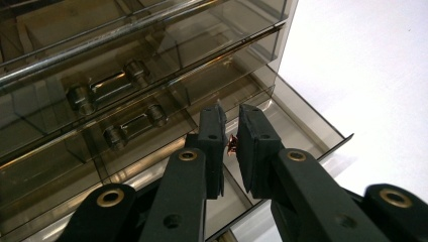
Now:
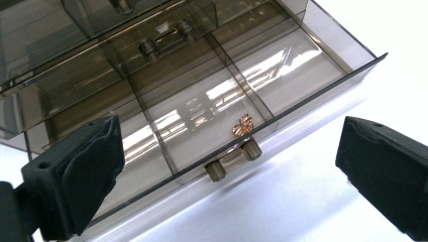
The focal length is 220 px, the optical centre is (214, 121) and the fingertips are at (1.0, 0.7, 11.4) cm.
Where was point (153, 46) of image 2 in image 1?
[120, 135]
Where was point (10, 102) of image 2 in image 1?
out of view
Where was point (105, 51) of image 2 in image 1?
[65, 143]
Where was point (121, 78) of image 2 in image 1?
[83, 163]
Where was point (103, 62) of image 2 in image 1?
[62, 152]
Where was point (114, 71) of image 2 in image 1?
[75, 158]
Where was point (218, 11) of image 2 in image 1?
[190, 93]
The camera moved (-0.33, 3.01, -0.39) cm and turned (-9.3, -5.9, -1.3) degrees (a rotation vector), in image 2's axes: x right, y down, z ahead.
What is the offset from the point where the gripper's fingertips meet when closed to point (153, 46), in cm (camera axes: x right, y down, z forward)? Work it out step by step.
Match in image 1: (120, 135)
Lens distortion: small
Without the rotation = (120, 135) rotated by (9.3, 5.9, 1.3) degrees = (146, 97)
Disparity in y = 97 - 46 = 51 px
Pixels from centre = 97 - 121 = -24 px
Depth = (focal length * move down - pixels from centre * move ahead) / disparity = (220 * 3.01 - (-24) * (-0.39)) / 51 = (662.2 - 9.36) / 51 = 652.84 / 51 = 12.8 cm
Right of the camera = (x - centre x) * depth / focal length = (153 - 214) * 12.8 / 220 = -3.5 cm
Down from the camera = (y - centre y) * depth / focal length = (46 - 121) * 12.8 / 220 = -4.4 cm
From the fingertips = (right, down, depth) - fingertips = (-3.5, -4.4, 12.8) - (1.0, 0.7, 11.4) = (-4.5, -5.1, 1.4) cm
Is that point where the fingertips would close? no
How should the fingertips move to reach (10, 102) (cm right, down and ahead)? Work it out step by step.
Match in image 1: out of view, so can't triangulate
Estimated depth ≈ 11.9 cm
Right of the camera = (x - centre x) * depth / focal length = (10 - 214) * 11.9 / 220 = -11.0 cm
Down from the camera = (y - centre y) * depth / focal length = (102 - 121) * 11.9 / 220 = -1.0 cm
From the fingertips = (right, down, depth) - fingertips = (-11.0, -1.0, 11.9) - (1.0, 0.7, 11.4) = (-12.0, -1.7, 0.5) cm
Is that point where the fingertips would close? no
